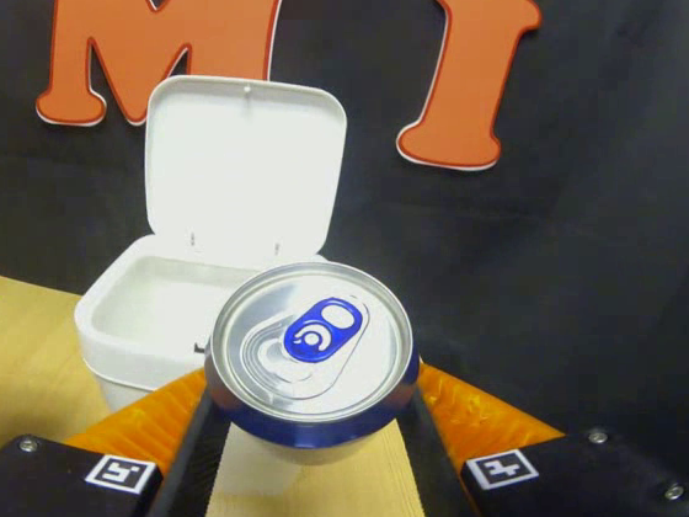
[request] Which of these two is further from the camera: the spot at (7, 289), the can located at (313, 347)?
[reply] The spot at (7, 289) sits farther back.
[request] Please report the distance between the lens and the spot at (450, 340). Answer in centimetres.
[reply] I'd estimate 72.9 cm.
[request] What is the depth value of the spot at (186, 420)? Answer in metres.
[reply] The depth is 0.106 m.
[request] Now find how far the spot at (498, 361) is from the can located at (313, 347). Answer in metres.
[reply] Looks like 0.674 m.
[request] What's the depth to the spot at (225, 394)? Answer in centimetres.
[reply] About 10.8 cm.
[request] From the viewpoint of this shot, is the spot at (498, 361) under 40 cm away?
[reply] nope
